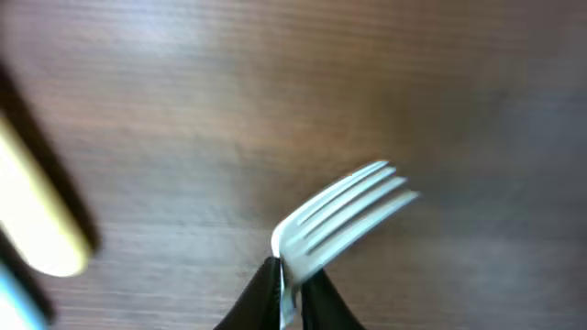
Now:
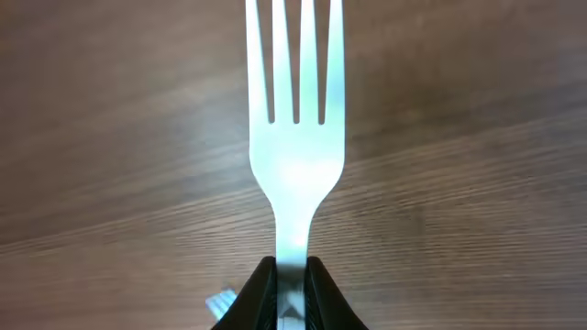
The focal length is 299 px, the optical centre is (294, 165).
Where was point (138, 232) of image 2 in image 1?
out of view
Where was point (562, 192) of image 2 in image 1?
out of view
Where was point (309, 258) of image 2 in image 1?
on the gripper
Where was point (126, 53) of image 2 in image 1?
out of view
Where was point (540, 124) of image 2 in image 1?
out of view
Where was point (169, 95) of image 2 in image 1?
out of view
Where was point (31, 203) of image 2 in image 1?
out of view
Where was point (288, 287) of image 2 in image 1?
moved
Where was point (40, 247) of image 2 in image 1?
out of view
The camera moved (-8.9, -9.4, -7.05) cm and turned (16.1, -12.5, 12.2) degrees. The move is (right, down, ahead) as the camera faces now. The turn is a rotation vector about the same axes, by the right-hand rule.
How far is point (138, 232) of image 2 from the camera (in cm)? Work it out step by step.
In image 1: out of view, so can't triangulate
Estimated depth ≈ 20.0 cm
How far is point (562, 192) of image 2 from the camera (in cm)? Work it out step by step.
In image 1: out of view, so can't triangulate
Estimated depth ≈ 14.6 cm
